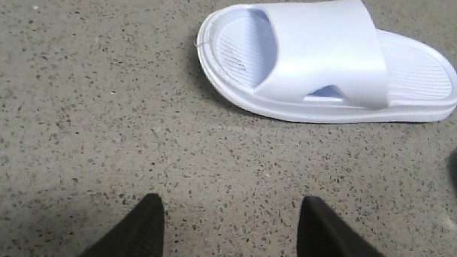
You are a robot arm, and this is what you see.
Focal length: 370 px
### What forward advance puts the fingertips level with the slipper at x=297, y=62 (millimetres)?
139 mm

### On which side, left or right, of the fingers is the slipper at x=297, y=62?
right

